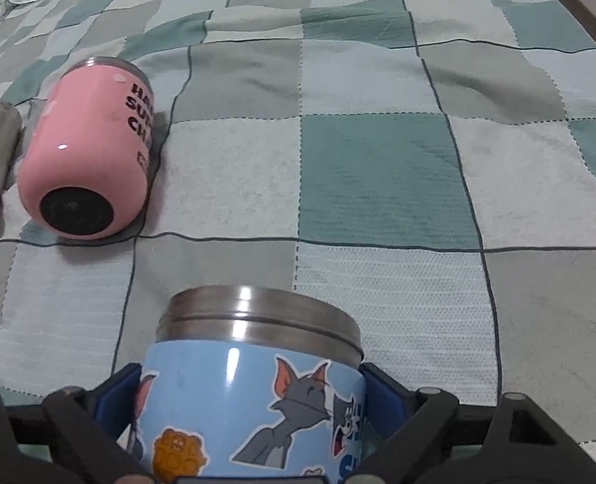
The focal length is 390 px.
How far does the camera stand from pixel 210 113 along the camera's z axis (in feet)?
0.905

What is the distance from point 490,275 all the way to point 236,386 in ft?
0.479

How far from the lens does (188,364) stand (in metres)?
0.099

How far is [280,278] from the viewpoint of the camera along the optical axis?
0.197 metres

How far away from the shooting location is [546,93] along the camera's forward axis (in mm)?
232

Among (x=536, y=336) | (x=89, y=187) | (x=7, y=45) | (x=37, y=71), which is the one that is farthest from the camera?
(x=7, y=45)

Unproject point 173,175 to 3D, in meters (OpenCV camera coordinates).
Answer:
(-0.080, -0.044, 0.246)

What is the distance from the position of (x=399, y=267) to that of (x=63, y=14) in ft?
2.180

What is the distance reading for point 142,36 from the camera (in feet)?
1.184

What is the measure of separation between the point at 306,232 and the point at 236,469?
0.475 feet

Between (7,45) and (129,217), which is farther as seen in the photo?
(7,45)

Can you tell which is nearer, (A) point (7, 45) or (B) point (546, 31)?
(B) point (546, 31)

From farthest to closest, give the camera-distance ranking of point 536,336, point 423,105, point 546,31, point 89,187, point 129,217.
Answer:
point 546,31 → point 423,105 → point 129,217 → point 89,187 → point 536,336

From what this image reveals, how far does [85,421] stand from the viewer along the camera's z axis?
0.068m

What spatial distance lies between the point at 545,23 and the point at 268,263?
0.368 m

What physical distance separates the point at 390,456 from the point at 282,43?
1.077ft

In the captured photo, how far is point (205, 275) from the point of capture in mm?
202

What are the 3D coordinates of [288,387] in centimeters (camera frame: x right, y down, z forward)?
(-0.2, 3.9, 10.1)

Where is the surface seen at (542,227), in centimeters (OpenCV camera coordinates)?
(14.0, -1.1, 19.3)

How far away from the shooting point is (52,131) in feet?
0.598

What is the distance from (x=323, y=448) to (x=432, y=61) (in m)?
0.284

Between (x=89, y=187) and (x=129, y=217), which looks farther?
(x=129, y=217)

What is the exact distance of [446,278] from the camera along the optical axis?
0.188m
